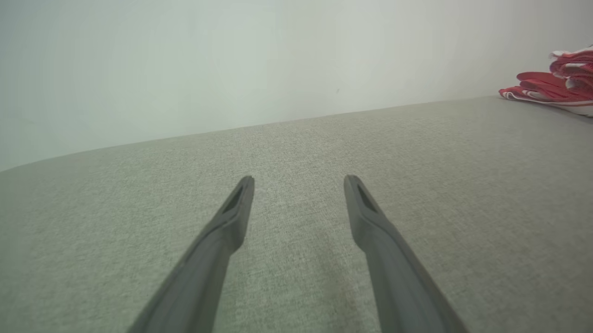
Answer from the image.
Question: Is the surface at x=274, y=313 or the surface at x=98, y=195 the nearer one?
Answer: The surface at x=274, y=313.

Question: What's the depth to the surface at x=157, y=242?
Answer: 5.6 inches.

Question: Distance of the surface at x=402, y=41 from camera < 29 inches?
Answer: Yes.

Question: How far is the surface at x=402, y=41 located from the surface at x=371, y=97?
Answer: 5.1 inches.

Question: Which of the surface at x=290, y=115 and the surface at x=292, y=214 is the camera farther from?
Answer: The surface at x=290, y=115.

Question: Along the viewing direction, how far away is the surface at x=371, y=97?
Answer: 20.8 inches.

